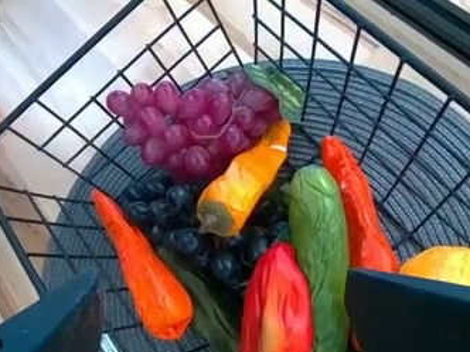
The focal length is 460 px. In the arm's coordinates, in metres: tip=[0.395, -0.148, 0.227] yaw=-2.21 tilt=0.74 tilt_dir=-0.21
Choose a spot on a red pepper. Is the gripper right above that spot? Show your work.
Red pepper: at (278, 327)
Where the gripper would land: (305, 325)
Gap right in the image ≈ -0.014 m
Gap up in the image ≈ -0.001 m
Image right, in the arm's axes = (cos(yaw), sin(yaw)) = (cos(-2.21), sin(-2.21)) = (-0.597, -0.803)
Image up, in the arm's axes = (-sin(yaw), cos(yaw)) = (0.803, -0.597)
Move = gap right · image right + gap up · image up = -0.014 · (-0.597, -0.803) + (-0.001) · (0.803, -0.597) = (0.008, 0.012) m
New position = tip + move = (0.395, -0.148) + (0.008, 0.012) = (0.403, -0.136) m
Distance to move = √(0.008² + 0.012²) = 0.014 m
Lined up (within 0.02 m)? 0.014 < 0.02, so yes
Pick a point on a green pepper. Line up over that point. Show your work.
Green pepper: at (319, 231)
Where the gripper would land: (305, 325)
Gap right in the image ≈ 0.012 m
Gap up in the image ≈ 0.055 m
Image right, in the arm's axes = (cos(yaw), sin(yaw)) = (cos(-2.21), sin(-2.21)) = (-0.597, -0.803)
Image up, in the arm's axes = (-sin(yaw), cos(yaw)) = (0.803, -0.597)
Move = gap right · image right + gap up · image up = 0.012 · (-0.597, -0.803) + 0.055 · (0.803, -0.597) = (0.037, -0.042) m
New position = tip + move = (0.395, -0.148) + (0.037, -0.042) = (0.432, -0.190) m
Distance to move = √(0.037² + (-0.042)²) = 0.056 m
Lined up before moving (within 0.02 m)? 0.056 ≥ 0.02, so no
